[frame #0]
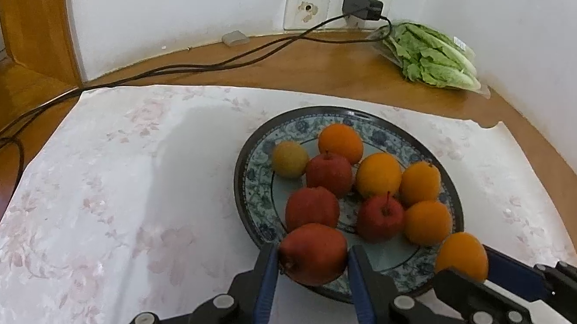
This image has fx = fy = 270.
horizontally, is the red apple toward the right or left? right
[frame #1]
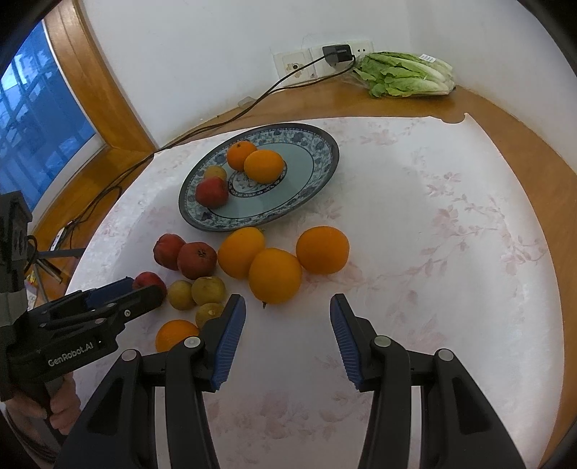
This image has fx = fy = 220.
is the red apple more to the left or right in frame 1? left
